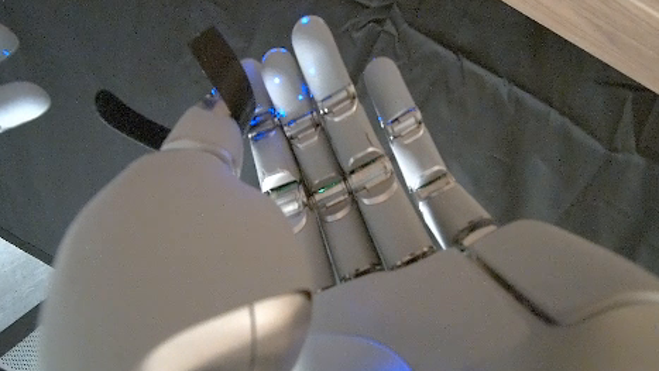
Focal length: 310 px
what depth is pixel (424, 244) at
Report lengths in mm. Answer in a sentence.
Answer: The distance from the camera to pixel (424, 244) is 100 millimeters.
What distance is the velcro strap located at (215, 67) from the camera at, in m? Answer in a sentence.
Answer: The velcro strap located at (215, 67) lies at roughly 0.105 meters from the camera.
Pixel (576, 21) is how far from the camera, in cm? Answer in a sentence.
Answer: Seen from the camera, pixel (576, 21) lies at a depth of 38.4 centimeters.
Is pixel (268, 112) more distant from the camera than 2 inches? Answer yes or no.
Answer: Yes.
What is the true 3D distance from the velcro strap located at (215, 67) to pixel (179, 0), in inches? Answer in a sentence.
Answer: In the real scene, the velcro strap located at (215, 67) and pixel (179, 0) are separated by 20.7 inches, point to point.
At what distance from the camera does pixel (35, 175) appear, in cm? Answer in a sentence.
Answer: Pixel (35, 175) has a depth from the camera of 66.7 centimeters.
